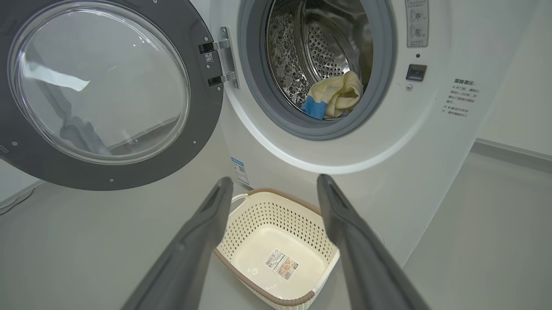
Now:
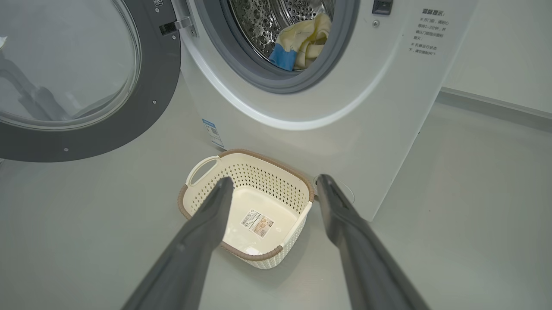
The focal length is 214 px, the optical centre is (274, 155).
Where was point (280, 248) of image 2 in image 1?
[312, 294]
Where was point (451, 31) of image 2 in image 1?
[481, 98]
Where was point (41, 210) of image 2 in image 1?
[68, 238]
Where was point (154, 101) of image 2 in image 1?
[194, 141]
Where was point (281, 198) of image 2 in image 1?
[306, 240]
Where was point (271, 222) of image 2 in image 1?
[295, 264]
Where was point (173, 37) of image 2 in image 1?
[218, 88]
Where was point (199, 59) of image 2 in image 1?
[237, 107]
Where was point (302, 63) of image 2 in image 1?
[332, 113]
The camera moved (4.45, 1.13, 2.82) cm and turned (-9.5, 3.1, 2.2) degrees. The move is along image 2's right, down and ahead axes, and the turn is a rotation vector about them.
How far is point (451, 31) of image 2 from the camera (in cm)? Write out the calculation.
In image 1: (481, 98)
Lens distortion: too large to triangulate
Depth by eye ≈ 20.9 cm
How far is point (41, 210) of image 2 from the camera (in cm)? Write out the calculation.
In image 1: (68, 238)
Lens distortion: too large to triangulate
Depth by eye ≈ 69.3 cm
